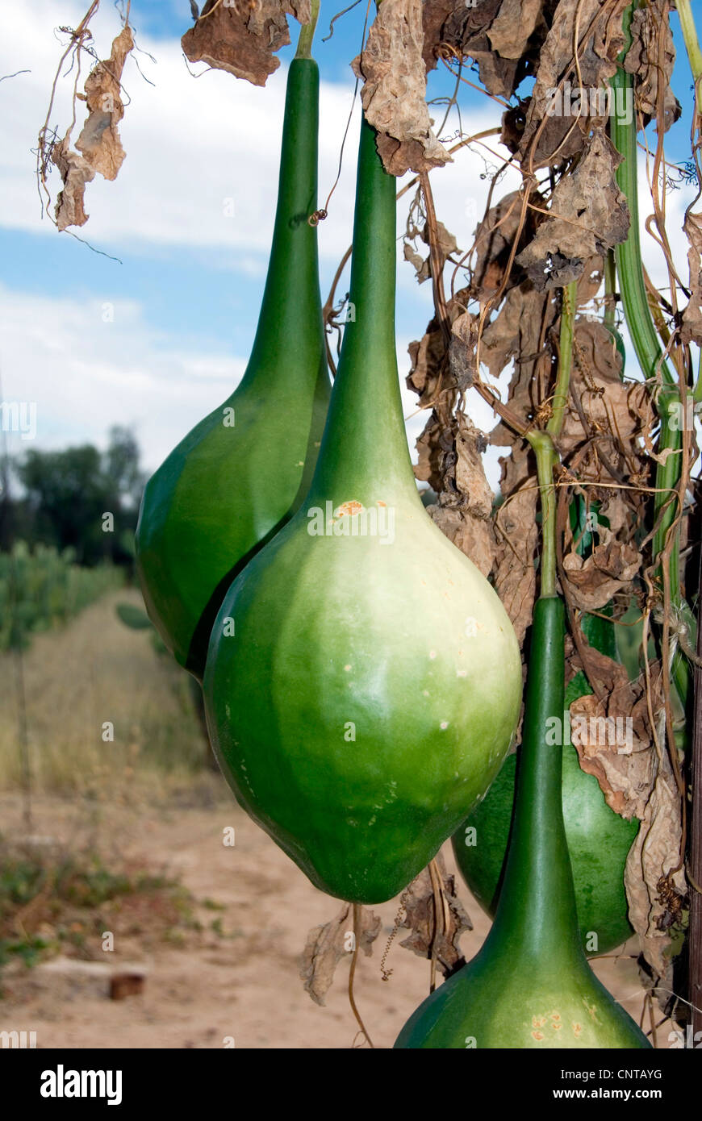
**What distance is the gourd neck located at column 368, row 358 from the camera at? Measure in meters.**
0.746 m from the camera.

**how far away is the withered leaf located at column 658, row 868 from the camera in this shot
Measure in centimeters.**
84.3 cm or so.

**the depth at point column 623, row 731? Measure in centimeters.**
I'd say 86.2 cm.

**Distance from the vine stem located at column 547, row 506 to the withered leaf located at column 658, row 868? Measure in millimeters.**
Roughly 198 mm.

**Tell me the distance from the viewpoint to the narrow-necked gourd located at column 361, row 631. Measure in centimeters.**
Estimated at 69.4 cm.

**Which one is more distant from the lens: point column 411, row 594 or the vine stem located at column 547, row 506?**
Looks like the vine stem located at column 547, row 506.

